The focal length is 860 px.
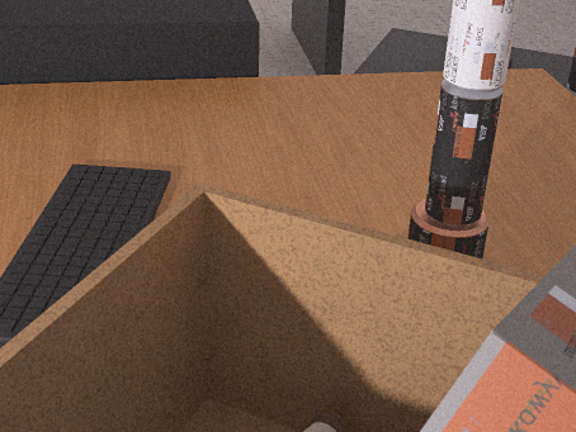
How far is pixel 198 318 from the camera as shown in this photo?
2.394ft

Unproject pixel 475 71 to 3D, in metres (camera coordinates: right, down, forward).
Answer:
(0.155, -0.119, 0.705)

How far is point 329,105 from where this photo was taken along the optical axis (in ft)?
4.494

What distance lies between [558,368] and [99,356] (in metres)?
0.363

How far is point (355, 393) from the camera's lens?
709 millimetres

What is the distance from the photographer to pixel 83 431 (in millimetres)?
602

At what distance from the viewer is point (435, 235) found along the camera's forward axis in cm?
78.7

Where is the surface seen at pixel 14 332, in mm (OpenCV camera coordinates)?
(-264, 113, 844)

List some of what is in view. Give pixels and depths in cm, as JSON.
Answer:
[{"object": "can", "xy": [485, 3], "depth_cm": 67.6}, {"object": "box", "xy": [511, 431], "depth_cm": 31.7}]

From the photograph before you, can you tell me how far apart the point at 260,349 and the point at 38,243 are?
1.185 feet

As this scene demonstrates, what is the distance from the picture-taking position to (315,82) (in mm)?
1448

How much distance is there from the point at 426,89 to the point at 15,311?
825 mm

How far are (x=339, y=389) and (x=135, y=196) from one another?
0.458 meters

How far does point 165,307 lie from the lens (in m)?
0.668

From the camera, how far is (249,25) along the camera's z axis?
4.717 ft
